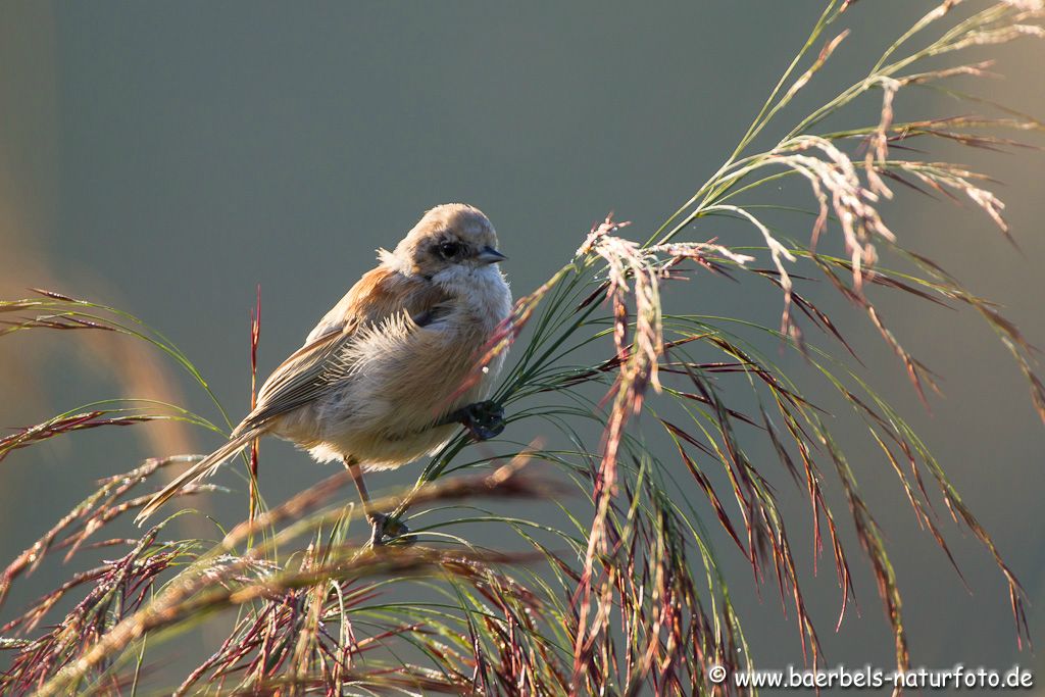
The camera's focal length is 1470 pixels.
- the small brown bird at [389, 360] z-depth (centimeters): 20.6
